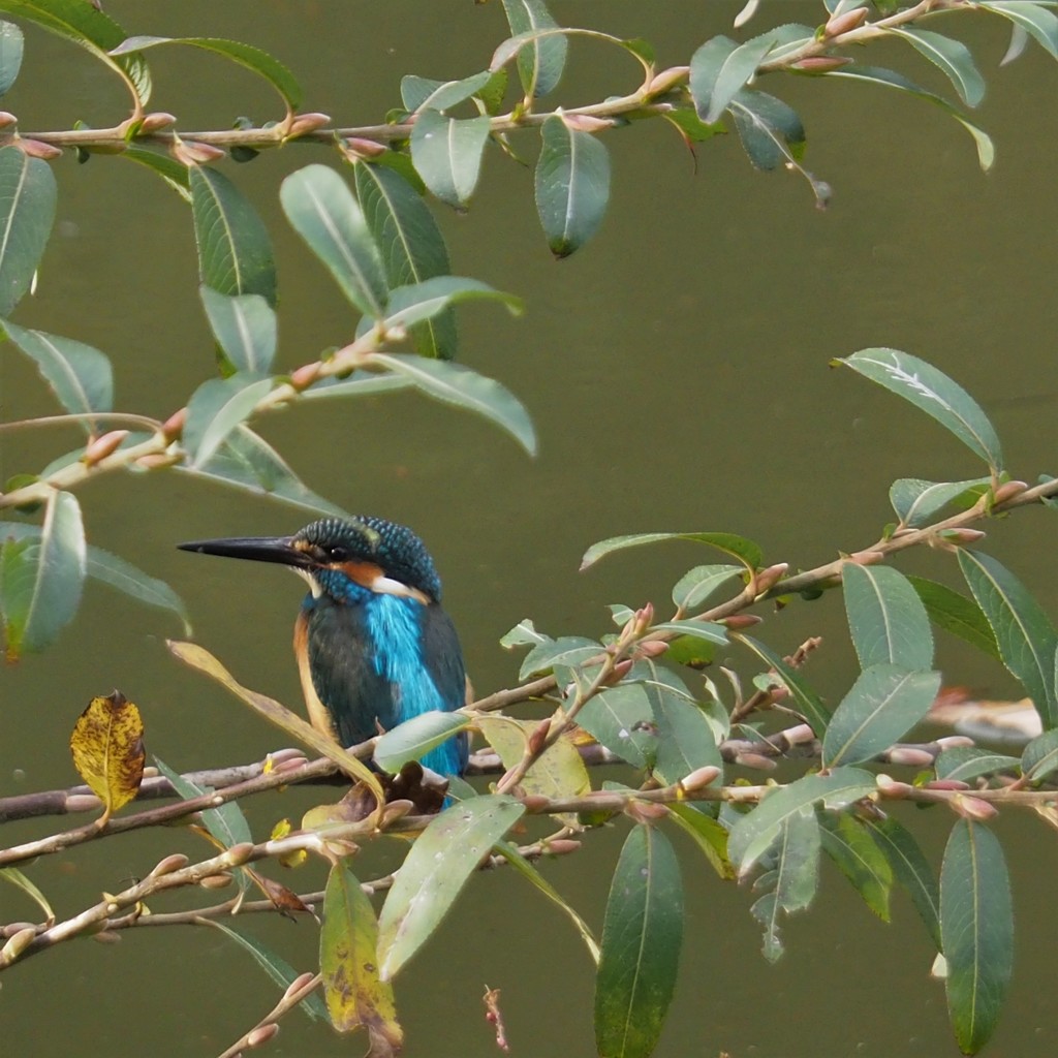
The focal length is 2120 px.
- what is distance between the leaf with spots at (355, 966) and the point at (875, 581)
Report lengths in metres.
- Around 0.201 meters
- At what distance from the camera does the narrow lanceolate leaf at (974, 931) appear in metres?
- Around 0.628 meters
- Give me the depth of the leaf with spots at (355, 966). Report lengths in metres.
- Around 0.631 meters
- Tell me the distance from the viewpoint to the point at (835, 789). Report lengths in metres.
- Around 0.615 meters
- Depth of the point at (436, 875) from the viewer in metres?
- Around 0.604 meters
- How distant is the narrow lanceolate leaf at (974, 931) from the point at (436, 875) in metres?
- Around 0.161 meters
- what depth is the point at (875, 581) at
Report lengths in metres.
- Around 0.673 meters
